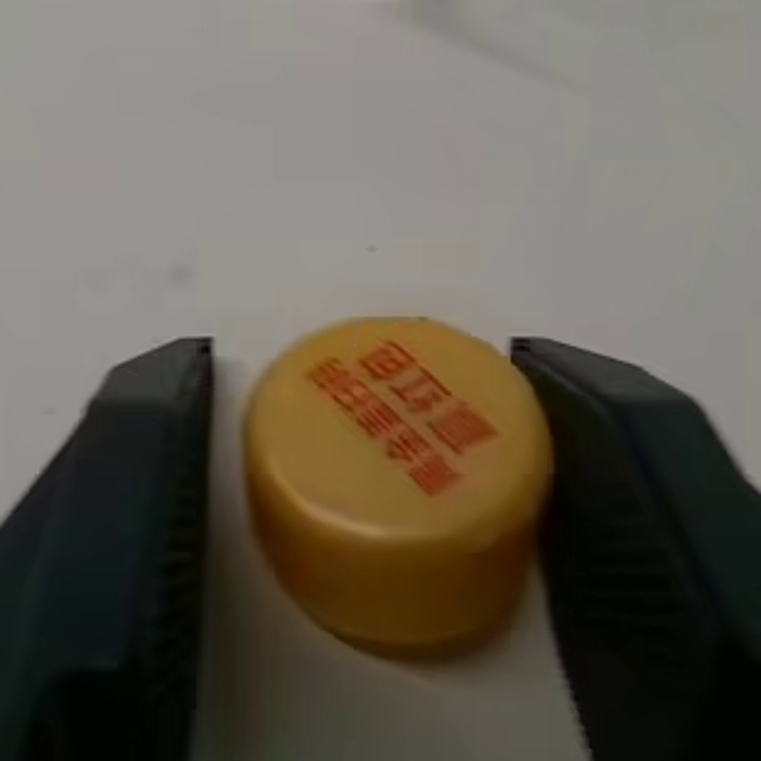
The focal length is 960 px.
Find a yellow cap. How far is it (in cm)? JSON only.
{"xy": [396, 475], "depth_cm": 8.7}
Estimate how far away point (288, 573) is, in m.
0.09
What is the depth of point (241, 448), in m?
0.10
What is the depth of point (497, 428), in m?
0.08
